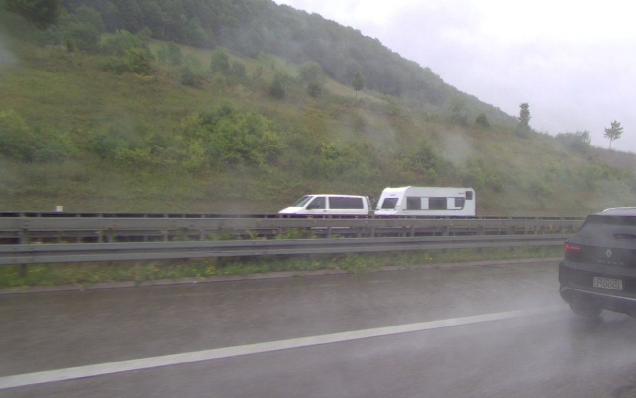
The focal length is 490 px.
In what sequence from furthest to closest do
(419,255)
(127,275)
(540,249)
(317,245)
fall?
(419,255), (317,245), (127,275), (540,249)

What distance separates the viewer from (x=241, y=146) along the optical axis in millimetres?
37985

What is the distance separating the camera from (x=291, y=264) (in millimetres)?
10549

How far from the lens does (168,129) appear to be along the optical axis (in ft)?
124

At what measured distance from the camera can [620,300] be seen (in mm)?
4342

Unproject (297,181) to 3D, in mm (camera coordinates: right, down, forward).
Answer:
(-1494, -1288, 36893)

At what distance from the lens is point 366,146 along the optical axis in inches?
1803

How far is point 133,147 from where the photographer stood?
3454 centimetres

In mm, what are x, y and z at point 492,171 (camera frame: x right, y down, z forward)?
(18023, -2676, 48578)

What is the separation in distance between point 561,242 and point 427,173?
40.2 m

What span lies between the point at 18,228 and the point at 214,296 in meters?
3.51

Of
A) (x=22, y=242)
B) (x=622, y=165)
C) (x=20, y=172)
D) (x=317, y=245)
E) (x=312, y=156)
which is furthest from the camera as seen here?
(x=622, y=165)

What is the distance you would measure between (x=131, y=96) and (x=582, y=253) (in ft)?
153

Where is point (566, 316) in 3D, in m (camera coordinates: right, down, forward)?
(2.35, 1.07, 4.39)

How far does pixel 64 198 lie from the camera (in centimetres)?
2894

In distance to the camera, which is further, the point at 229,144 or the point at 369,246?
the point at 229,144

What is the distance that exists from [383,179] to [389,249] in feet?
98.6

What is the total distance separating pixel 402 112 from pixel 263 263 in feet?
189

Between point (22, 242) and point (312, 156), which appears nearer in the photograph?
point (22, 242)

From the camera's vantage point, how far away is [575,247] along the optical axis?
4.62m

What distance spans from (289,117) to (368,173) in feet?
43.6

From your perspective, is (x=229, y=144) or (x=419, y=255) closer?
(x=419, y=255)

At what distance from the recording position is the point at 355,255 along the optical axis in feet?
37.0
